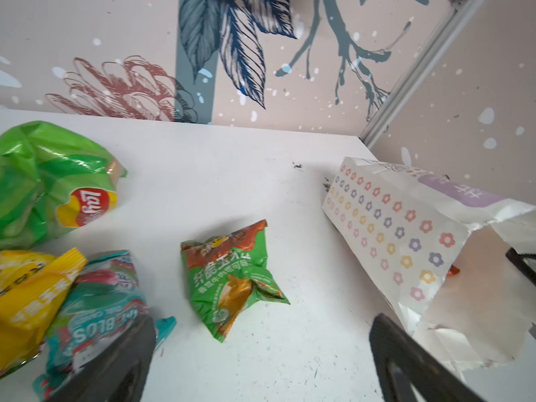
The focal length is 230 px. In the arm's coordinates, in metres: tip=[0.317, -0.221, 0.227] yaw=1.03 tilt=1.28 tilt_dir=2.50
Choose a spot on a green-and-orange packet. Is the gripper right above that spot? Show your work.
Green-and-orange packet: pixel (233, 275)
Spot straight below the gripper: (193, 397)
Error right in the picture: about 0.020 m
Error up in the picture: about 0.102 m
Picture right, in the arm's axes = (cos(yaw), sin(yaw)) = (cos(1.03), sin(1.03)) = (0.515, 0.857)
Picture up, in the arm's axes = (-sin(yaw), cos(yaw)) = (-0.857, 0.515)
Move = error right * picture right + error up * picture up = 0.020 * (0.515, 0.857) + 0.102 * (-0.857, 0.515) = (-0.077, 0.070) m
New position = tip + move = (0.317, -0.221) + (-0.077, 0.070) = (0.240, -0.151) m
Distance to move = sqrt((-0.077)^2 + 0.070^2) = 0.104 m
Lined up (within 0.02 m)? 0.104 >= 0.02, so no
